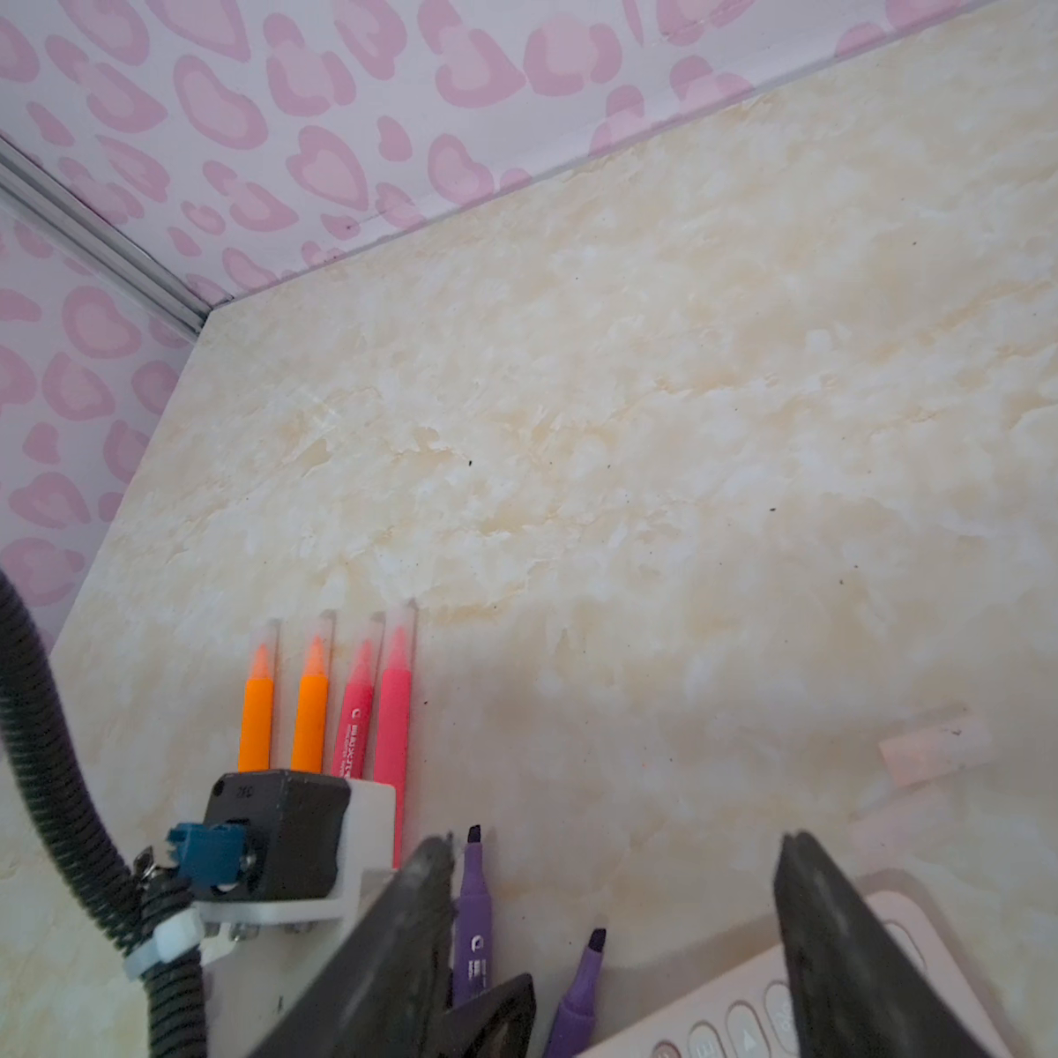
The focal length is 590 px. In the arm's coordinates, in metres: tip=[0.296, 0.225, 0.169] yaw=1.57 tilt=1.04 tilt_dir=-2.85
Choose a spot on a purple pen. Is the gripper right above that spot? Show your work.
Purple pen: at (583, 997)
Where the gripper would land: (791, 874)
Gap right in the image ~ -0.081 m
Gap up in the image ~ -0.038 m
Image right, in the arm's axes = (cos(yaw), sin(yaw)) = (cos(1.57), sin(1.57)) = (0.001, 1.000)
Image up, in the arm's axes = (-sin(yaw), cos(yaw)) = (-1.000, 0.001)
Move = gap right * image right + gap up * image up = -0.081 * (0.001, 1.000) + (-0.038) * (-1.000, 0.001) = (0.038, -0.081) m
New position = tip + move = (0.296, 0.225) + (0.038, -0.081) = (0.334, 0.144) m
Length of the move = sqrt(0.038**2 + (-0.081)**2) = 0.089 m
Lined up (within 0.02 m)? 0.089 >= 0.02, so no
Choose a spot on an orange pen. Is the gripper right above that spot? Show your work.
Orange pen: at (312, 685)
Where the gripper would land: (791, 874)
Gap right in the image ~ -0.260 m
Gap up in the image ~ 0.095 m
Image right, in the arm's axes = (cos(yaw), sin(yaw)) = (cos(1.57), sin(1.57)) = (0.001, 1.000)
Image up, in the arm's axes = (-sin(yaw), cos(yaw)) = (-1.000, 0.001)
Move = gap right * image right + gap up * image up = -0.260 * (0.001, 1.000) + 0.095 * (-1.000, 0.001) = (-0.095, -0.260) m
New position = tip + move = (0.296, 0.225) + (-0.095, -0.260) = (0.201, -0.035) m
Length of the move = sqrt((-0.095)**2 + (-0.260)**2) = 0.277 m
Lined up (within 0.02 m)? 0.277 >= 0.02, so no
